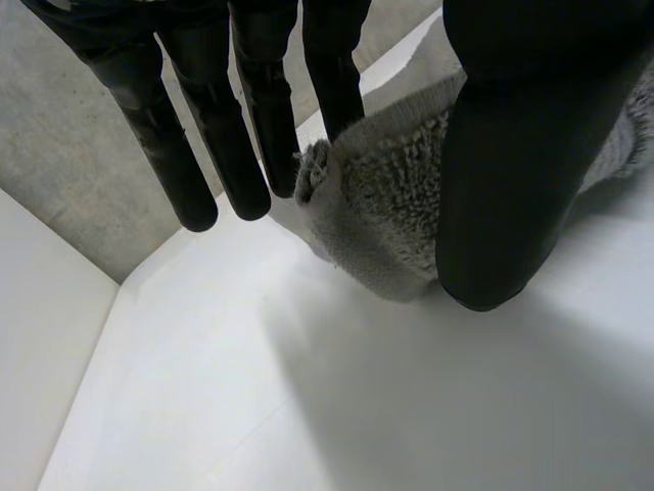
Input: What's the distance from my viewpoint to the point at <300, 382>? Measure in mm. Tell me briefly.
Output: Approximately 185 mm.
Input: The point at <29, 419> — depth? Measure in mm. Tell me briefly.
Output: Depth: 335 mm.
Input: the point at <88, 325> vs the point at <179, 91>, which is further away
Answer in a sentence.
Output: It's the point at <179, 91>.
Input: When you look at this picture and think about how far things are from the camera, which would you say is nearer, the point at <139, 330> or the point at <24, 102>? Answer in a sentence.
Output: The point at <139, 330> is in front.
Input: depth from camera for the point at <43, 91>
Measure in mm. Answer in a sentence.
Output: It's roughly 555 mm from the lens.
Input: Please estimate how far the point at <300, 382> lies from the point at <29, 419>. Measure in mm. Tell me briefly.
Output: Straight line: 294 mm.
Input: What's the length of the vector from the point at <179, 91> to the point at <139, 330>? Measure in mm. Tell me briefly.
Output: About 382 mm, straight-line.
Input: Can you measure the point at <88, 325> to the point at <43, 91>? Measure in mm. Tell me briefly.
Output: Best guess: 335 mm.
